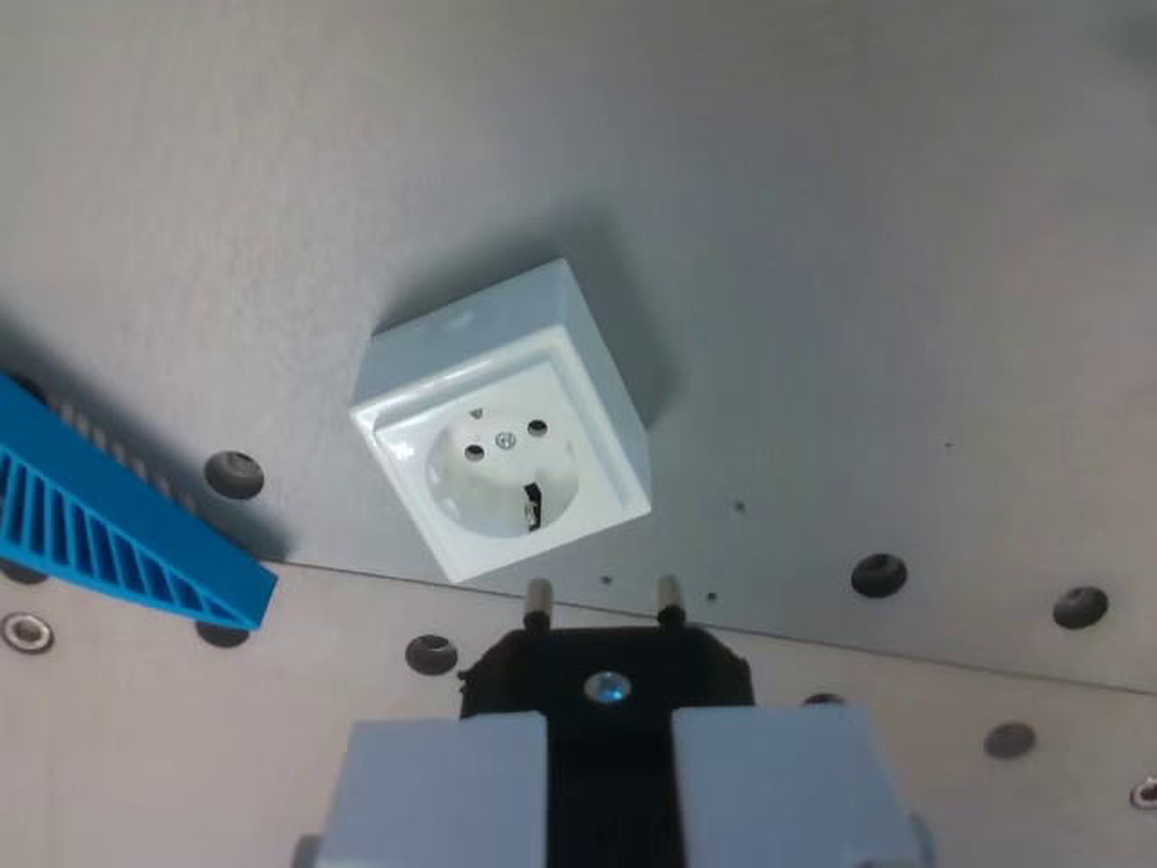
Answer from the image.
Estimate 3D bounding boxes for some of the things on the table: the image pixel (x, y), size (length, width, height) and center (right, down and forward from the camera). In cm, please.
white power socket: [501, 418]; [6.2, 6.1, 5.2]; [-1.9, -0.6, 30.3] cm

